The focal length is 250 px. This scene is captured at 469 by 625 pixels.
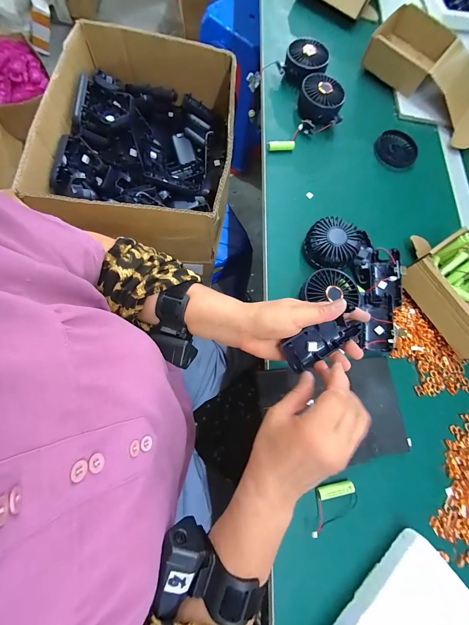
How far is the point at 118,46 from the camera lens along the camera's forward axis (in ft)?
1.45

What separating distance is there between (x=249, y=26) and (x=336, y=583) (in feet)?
5.03

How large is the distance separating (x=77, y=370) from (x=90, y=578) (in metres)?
0.13

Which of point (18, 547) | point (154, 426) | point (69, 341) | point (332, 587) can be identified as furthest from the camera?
point (332, 587)

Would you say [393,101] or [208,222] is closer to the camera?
[208,222]

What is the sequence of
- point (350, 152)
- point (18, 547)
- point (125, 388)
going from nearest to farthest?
1. point (18, 547)
2. point (125, 388)
3. point (350, 152)

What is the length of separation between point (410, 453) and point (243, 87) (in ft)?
4.23

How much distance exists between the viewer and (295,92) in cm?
51.4

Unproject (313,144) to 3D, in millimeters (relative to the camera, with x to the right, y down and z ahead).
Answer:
(156, -332, 492)

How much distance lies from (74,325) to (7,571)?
0.13 metres

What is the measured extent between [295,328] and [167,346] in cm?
15.0

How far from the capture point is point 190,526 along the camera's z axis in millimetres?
223

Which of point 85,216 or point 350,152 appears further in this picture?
point 350,152

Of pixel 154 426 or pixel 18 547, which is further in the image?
pixel 154 426

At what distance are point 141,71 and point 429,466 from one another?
2.818ft

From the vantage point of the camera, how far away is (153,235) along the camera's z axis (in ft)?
1.26

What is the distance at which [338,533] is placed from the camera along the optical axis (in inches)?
12.91

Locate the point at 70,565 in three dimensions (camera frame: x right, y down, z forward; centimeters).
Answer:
(-9.9, 15.2, 14.9)

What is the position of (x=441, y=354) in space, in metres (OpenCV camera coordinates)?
(0.339, 0.069, 0.406)

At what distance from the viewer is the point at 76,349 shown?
17.9 cm

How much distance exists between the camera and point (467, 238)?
410 mm

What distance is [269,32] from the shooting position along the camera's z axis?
0.57 m

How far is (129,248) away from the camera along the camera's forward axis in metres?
0.29
